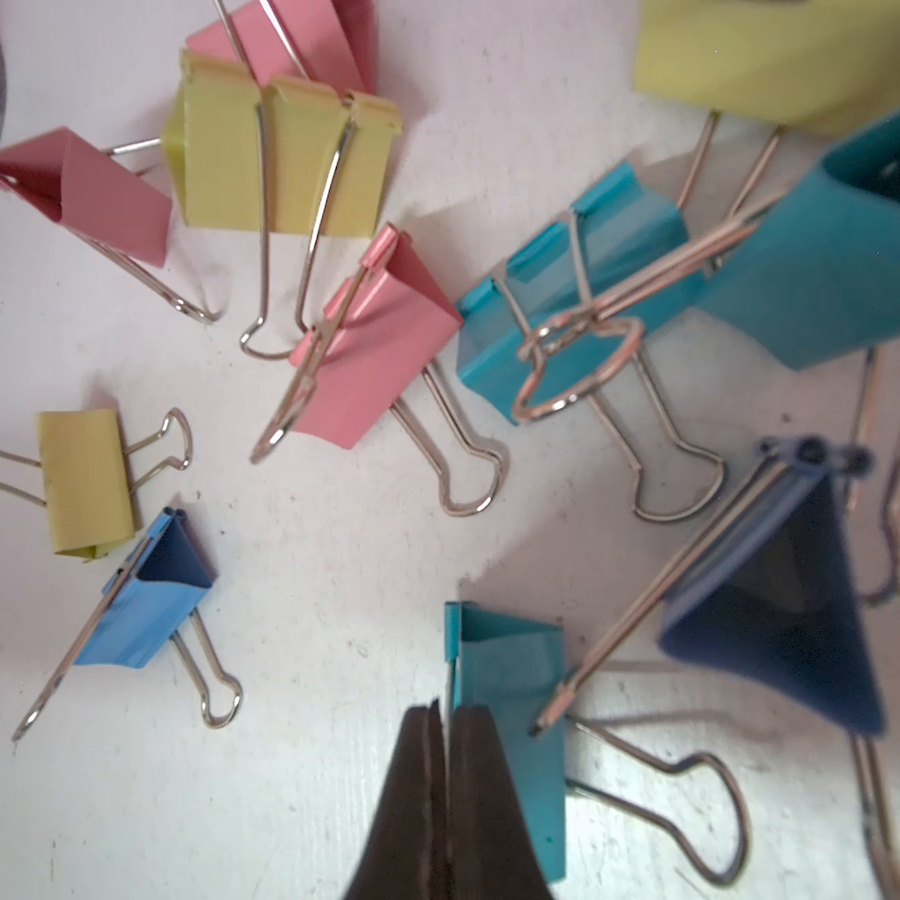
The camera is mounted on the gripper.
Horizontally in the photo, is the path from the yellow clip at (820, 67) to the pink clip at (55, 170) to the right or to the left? Left.
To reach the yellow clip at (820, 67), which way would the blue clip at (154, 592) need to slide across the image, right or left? Right.
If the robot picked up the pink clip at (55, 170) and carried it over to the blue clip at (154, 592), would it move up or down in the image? Down.
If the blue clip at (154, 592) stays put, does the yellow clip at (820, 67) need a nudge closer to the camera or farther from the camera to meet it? Farther.
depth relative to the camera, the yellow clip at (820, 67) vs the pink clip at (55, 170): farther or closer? Closer.
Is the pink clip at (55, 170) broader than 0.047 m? No.
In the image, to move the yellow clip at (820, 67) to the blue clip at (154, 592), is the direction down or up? Down.
